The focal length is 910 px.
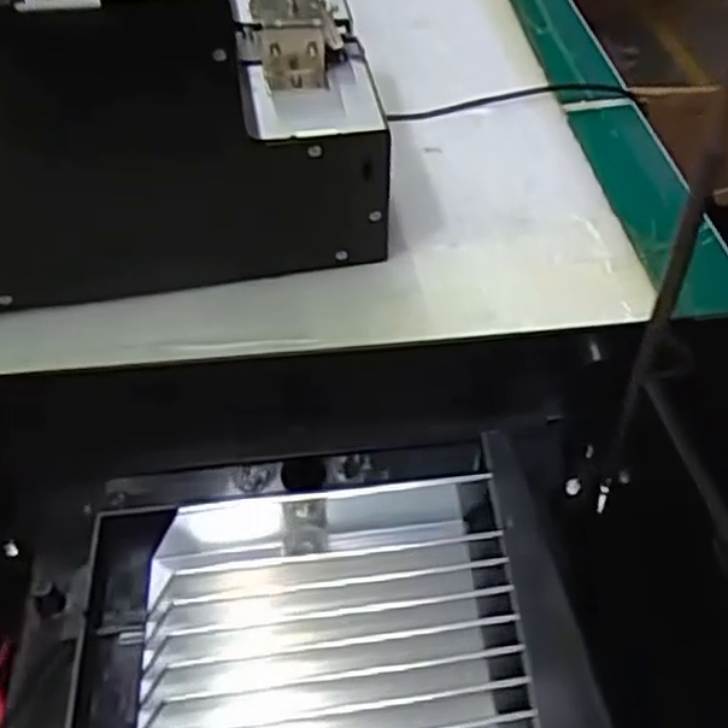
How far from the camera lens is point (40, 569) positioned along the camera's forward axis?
0.221 meters

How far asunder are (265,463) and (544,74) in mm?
349

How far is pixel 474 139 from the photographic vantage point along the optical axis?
45.9cm

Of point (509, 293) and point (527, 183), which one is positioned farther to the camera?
point (527, 183)

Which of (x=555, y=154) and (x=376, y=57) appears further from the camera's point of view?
(x=376, y=57)

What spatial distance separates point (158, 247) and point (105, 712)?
0.213 m

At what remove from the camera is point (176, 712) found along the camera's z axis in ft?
0.654

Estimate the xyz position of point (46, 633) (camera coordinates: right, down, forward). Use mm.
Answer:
(-66, 56, 212)

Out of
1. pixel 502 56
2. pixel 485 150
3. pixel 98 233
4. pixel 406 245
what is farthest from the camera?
pixel 502 56

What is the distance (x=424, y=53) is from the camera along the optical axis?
0.522 metres

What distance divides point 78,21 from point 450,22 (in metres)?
0.291

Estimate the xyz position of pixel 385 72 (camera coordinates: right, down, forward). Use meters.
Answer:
(0.012, -0.173, 0.524)

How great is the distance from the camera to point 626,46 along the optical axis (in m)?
1.791

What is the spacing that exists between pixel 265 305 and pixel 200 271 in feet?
0.102

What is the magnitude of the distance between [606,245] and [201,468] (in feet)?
0.797

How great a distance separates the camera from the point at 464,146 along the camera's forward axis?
0.455 meters

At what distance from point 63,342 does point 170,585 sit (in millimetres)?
196

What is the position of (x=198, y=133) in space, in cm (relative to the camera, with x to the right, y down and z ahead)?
(-6.0, -8.6, 33.7)

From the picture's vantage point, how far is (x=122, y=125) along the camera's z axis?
1.082 ft

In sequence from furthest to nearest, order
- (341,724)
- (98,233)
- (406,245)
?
1. (406,245)
2. (98,233)
3. (341,724)

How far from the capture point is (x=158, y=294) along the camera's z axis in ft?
1.300

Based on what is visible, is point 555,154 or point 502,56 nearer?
point 555,154

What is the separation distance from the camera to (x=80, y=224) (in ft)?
1.180
